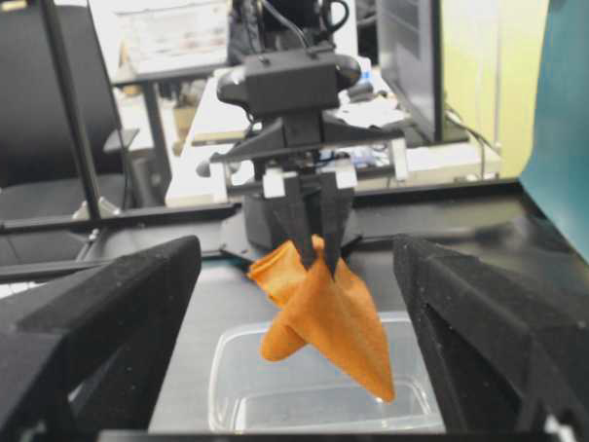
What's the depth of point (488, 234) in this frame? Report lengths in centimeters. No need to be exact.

79 cm

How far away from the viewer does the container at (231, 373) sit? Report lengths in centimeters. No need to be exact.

54 cm

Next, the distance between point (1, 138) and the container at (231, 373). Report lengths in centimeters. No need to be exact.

122 cm

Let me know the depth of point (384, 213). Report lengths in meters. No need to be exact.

0.85 m

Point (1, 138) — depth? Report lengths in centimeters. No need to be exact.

152 cm

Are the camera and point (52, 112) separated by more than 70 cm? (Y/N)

Y

